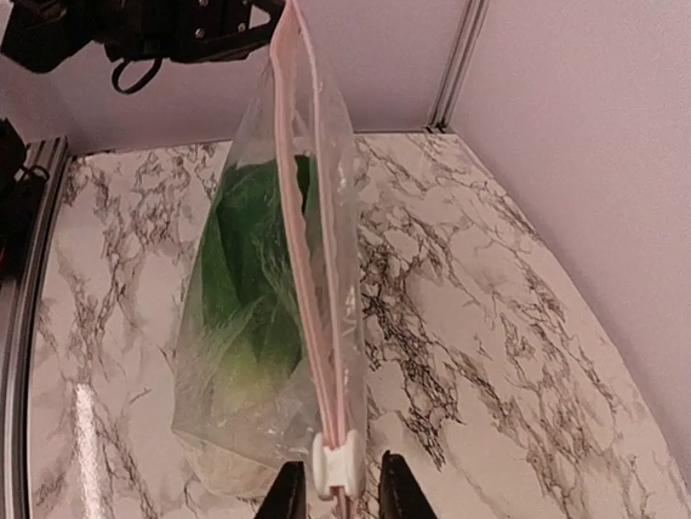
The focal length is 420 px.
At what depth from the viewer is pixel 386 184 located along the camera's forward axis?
628mm

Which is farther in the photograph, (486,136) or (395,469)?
(486,136)

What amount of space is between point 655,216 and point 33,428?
2.437 ft

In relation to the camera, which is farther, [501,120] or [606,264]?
[501,120]

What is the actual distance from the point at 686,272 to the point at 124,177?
0.77m

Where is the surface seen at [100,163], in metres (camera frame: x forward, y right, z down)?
(0.562, -0.381, -0.152)

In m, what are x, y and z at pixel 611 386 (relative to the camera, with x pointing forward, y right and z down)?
(0.447, 0.344, 0.161)

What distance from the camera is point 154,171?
568 millimetres

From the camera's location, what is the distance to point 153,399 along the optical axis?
0.35 meters

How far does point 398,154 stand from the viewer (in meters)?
0.69

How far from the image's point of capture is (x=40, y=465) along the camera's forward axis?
27.9cm

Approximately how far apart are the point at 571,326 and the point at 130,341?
53.8 centimetres

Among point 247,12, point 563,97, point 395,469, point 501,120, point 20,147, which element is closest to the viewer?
point 395,469

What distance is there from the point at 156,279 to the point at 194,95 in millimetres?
361

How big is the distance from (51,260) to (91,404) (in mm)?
209

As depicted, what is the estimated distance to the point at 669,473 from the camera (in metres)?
0.37

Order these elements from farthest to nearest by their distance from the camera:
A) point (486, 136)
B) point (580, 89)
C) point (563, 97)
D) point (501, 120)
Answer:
point (486, 136)
point (501, 120)
point (563, 97)
point (580, 89)

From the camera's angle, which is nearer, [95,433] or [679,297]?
[95,433]

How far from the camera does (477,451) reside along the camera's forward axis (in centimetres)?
37.2

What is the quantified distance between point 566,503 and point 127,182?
2.256 ft

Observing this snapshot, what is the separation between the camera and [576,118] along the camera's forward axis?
532 mm

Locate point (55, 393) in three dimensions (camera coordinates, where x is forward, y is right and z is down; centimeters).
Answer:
(32.8, -28.6, 13.2)

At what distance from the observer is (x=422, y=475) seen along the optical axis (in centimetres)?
34.9
